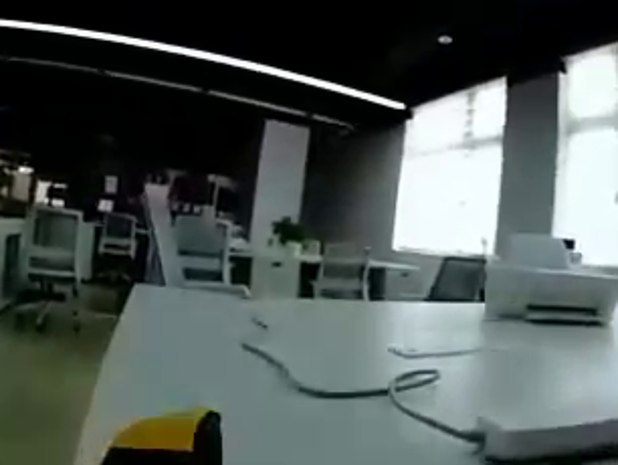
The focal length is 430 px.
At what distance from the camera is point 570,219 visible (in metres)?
2.78

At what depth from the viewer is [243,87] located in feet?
17.41

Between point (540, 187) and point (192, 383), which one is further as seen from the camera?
point (540, 187)

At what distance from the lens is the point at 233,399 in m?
0.42

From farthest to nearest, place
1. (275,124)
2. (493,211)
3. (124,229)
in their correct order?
(275,124)
(124,229)
(493,211)

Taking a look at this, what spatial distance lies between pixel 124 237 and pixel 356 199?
3220 mm

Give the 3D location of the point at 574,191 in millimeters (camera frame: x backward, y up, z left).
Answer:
(-2758, 316, -1993)

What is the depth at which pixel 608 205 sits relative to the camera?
246.0 cm

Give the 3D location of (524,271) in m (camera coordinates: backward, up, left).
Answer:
(-1.119, -0.119, -0.619)

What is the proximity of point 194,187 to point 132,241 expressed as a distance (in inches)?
56.05

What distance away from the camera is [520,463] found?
0.29m

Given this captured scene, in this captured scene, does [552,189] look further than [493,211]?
No

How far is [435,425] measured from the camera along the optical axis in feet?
1.24

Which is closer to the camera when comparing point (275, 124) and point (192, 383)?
point (192, 383)

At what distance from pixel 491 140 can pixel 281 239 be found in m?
2.20

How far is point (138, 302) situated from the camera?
2.756 ft

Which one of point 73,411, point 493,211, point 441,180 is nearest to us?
point 73,411

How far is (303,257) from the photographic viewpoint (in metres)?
3.45

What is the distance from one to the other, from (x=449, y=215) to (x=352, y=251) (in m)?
1.27

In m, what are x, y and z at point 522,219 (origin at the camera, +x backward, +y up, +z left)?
(-3.202, 0.106, -1.751)

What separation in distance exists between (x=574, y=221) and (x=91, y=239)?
5.37 meters

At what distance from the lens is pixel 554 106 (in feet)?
9.73

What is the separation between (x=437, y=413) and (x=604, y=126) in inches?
121.46
